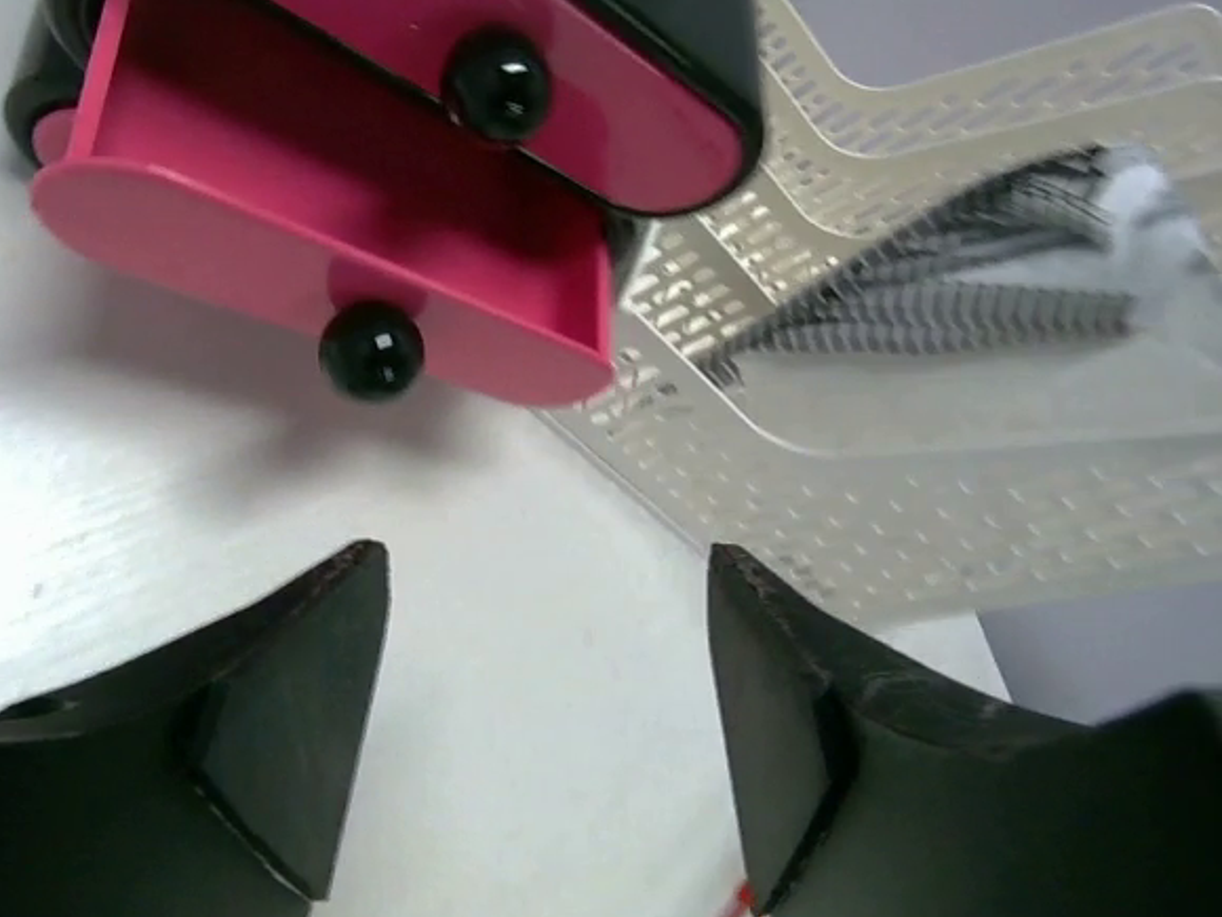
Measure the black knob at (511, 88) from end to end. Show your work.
Actual size ≈ 2.8 cm
Endpoints: (446, 67), (550, 102)
Apparent size = √((550 - 446)² + (102 - 67)²) = 110 px
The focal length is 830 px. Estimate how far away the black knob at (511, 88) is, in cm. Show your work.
Distance from the camera = focal length · actual size / apparent size = 830 · 2.8 / 110 = 21.1 cm
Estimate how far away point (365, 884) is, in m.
0.29
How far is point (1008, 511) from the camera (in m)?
0.36
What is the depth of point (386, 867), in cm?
30.2
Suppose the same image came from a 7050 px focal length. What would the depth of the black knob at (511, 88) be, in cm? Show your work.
Distance from the camera = focal length · actual size / apparent size = 7050 · 2.8 / 110 = 179.5 cm
